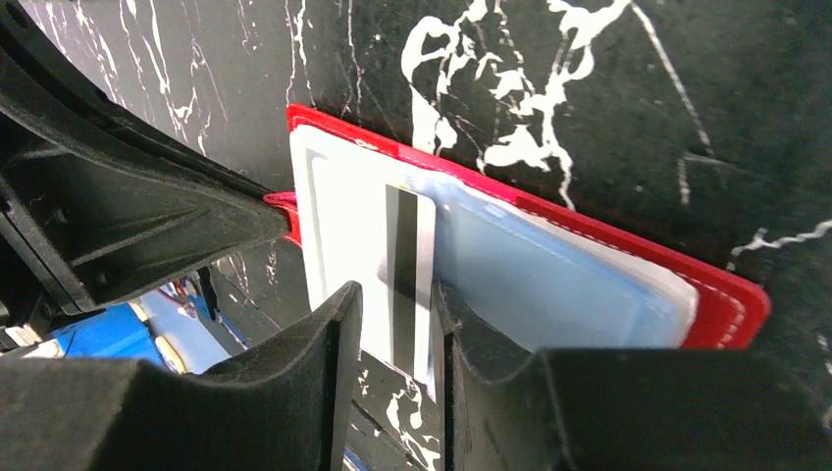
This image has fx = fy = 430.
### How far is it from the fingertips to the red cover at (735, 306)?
Close to 97 millimetres.

